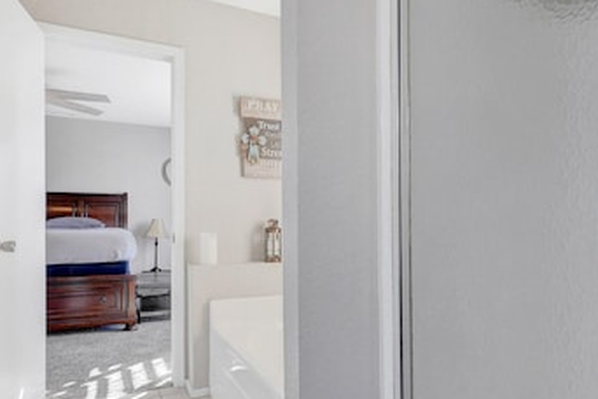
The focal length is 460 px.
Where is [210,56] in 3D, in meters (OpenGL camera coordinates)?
(-0.55, 0.91, -3.10)

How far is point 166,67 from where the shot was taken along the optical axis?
4818 millimetres

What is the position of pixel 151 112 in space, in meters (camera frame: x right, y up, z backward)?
(-1.98, 1.17, -6.66)

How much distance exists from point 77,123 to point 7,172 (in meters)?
5.33

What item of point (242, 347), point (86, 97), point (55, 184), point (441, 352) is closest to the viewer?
point (441, 352)

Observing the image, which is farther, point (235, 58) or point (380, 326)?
point (235, 58)

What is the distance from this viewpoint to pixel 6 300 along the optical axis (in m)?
2.11

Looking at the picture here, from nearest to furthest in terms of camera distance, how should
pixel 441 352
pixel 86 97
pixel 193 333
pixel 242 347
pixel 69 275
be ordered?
pixel 441 352
pixel 242 347
pixel 193 333
pixel 69 275
pixel 86 97

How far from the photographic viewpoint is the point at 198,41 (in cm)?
308

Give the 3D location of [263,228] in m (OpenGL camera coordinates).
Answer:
(-0.23, -0.21, -3.19)

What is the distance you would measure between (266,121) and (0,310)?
183cm

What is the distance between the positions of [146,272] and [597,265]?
716 centimetres

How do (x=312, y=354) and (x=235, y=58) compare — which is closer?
(x=312, y=354)

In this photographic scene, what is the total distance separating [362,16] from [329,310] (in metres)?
0.80

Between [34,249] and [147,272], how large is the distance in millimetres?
4883

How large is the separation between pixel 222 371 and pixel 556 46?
2.20 m

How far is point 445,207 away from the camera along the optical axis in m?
1.09

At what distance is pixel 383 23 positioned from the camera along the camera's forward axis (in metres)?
1.28

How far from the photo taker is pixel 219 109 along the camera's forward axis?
3.09m

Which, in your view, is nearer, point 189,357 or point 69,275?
point 189,357

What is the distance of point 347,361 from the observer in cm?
120

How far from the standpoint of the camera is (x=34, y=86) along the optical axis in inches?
100

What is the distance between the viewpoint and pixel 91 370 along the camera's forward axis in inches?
131
